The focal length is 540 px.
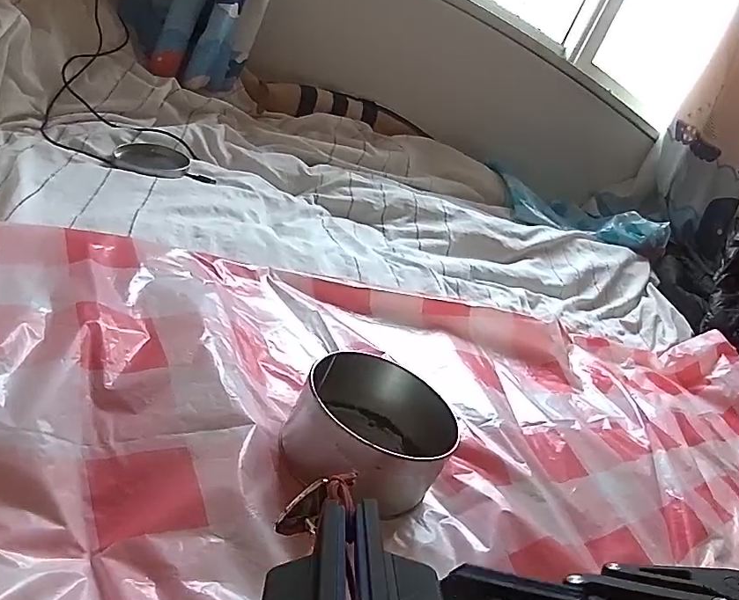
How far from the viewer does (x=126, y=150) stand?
632 mm

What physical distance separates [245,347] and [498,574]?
24.0 centimetres

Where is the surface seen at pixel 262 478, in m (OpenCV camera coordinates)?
(-0.057, 0.094, 0.275)

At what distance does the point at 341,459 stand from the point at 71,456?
14.0 cm

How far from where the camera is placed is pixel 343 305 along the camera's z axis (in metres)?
0.50

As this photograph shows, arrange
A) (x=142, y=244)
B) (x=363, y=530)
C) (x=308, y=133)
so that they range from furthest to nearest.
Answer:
(x=308, y=133), (x=142, y=244), (x=363, y=530)

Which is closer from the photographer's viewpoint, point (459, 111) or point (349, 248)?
point (349, 248)

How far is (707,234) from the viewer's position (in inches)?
52.16

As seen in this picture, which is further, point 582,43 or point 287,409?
point 582,43

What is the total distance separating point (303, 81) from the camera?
1.12 m

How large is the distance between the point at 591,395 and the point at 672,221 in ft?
3.39

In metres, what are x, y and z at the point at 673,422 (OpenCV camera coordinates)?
(0.382, 0.139, 0.591)

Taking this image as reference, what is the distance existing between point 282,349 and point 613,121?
135.5 centimetres

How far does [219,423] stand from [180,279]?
0.14 metres

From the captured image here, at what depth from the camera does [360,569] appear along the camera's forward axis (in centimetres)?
9.1

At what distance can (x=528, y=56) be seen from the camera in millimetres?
1238

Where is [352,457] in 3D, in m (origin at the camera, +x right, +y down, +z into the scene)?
(-0.008, 0.082, 0.274)

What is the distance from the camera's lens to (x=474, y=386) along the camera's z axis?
0.46 metres

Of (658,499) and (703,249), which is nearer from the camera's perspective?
(658,499)

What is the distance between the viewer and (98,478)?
23.2cm

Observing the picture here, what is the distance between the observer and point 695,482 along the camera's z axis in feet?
1.58

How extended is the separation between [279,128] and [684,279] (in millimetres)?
988

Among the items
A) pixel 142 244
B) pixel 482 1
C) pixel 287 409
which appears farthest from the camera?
pixel 482 1
